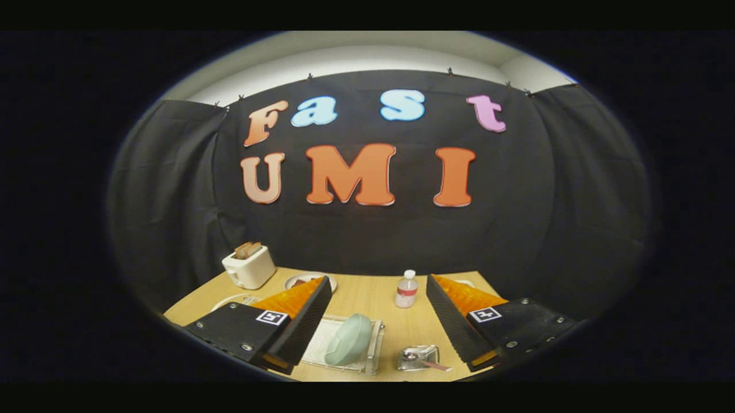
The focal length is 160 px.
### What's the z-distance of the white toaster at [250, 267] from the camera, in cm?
46.6cm.

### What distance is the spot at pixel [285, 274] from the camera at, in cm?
63.4cm.

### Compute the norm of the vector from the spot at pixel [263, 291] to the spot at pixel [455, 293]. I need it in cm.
63.7cm.

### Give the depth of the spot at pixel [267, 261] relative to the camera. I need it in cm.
57.0cm.

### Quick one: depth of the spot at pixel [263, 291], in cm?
49.2cm.

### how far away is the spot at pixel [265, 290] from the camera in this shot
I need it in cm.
49.8cm.

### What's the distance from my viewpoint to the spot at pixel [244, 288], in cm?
46.7cm.

